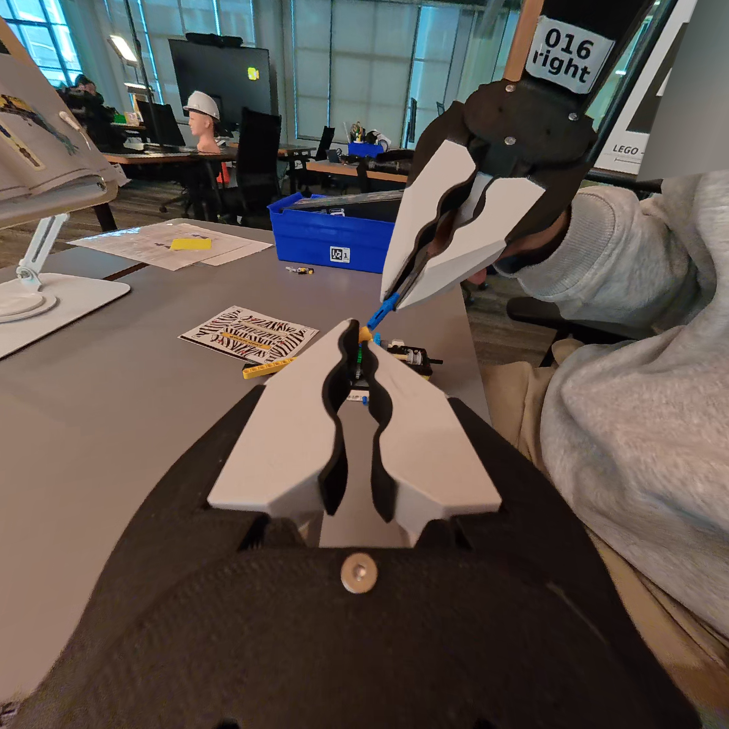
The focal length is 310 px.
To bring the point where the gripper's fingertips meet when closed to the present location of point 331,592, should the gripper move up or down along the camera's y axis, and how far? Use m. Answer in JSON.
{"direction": "down", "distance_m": 0.050}

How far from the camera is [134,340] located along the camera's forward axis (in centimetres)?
37.4

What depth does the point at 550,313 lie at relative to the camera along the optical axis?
48.7cm

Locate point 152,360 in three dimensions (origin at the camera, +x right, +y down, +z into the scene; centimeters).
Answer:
(-24.0, -0.4, 34.5)

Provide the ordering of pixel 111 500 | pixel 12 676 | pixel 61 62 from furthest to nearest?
pixel 61 62, pixel 111 500, pixel 12 676

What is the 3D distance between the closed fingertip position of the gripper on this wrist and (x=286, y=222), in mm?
532

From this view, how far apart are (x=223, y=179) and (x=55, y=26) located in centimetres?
488.9

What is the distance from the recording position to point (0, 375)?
0.306 metres

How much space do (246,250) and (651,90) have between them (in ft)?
2.815

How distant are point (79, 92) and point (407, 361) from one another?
283.7 centimetres

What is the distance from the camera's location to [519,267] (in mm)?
254

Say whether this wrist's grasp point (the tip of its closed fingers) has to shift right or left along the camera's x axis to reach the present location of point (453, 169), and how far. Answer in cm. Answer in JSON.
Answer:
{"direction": "right", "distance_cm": 4.9}

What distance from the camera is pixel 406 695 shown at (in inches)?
1.52

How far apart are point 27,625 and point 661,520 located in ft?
1.189

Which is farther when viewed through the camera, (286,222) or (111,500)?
(286,222)

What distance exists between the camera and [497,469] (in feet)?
0.236

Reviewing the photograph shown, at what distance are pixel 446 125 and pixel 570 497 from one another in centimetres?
29.5

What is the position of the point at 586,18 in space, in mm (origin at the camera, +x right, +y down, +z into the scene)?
(102, -159, 141)

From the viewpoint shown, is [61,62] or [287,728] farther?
[61,62]

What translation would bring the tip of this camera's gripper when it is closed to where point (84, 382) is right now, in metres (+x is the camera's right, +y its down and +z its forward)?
(-0.284, 0.032, 0.157)

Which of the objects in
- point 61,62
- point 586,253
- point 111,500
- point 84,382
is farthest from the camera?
point 61,62

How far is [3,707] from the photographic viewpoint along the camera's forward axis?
135mm

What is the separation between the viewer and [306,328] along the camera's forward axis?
43.3 cm

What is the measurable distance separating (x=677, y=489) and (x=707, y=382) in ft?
0.438

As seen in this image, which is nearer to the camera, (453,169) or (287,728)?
(287,728)

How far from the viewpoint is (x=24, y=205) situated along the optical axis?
0.307 meters

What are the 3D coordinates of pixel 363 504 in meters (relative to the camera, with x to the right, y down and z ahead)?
(-0.001, 0.107, 0.234)
